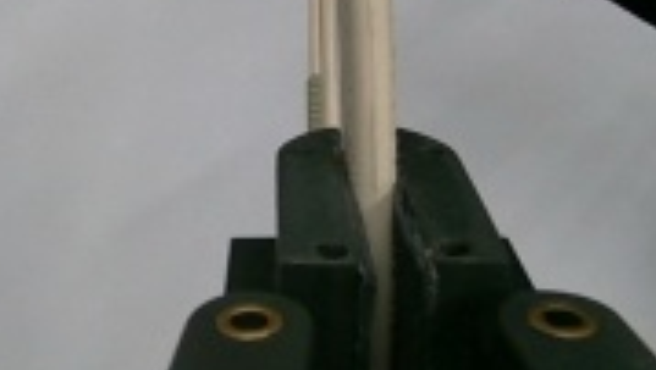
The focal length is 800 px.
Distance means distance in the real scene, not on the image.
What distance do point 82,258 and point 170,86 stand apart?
4.56 inches

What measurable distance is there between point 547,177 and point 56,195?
0.842 feet

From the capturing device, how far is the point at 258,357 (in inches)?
2.66

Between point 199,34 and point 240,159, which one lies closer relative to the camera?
point 240,159

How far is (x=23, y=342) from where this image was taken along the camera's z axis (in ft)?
0.984

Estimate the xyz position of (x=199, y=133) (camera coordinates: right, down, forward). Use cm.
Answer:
(-6.4, -2.6, 39.2)

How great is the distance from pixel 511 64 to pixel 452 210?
1.410 feet

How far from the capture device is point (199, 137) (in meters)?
0.390

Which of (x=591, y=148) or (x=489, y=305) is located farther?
(x=591, y=148)

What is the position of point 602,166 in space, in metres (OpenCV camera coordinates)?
(0.154, -0.011, 0.458)

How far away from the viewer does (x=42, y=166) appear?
1.159 ft

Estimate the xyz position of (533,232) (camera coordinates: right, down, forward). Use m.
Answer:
(0.103, 0.024, 0.410)

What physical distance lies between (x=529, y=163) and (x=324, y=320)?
1.247ft

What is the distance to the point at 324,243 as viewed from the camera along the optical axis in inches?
3.26

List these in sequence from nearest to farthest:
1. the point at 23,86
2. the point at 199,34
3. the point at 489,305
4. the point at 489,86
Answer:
the point at 489,305 → the point at 23,86 → the point at 199,34 → the point at 489,86

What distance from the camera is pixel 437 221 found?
87 mm

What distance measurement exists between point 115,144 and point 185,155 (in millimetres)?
33

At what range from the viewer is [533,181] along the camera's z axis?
435 millimetres

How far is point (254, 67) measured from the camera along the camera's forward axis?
1.424ft

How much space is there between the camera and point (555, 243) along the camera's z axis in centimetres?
40.9

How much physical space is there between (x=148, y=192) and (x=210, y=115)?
0.061 meters

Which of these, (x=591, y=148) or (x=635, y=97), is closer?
(x=591, y=148)

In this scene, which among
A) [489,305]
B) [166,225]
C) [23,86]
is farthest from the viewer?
[23,86]
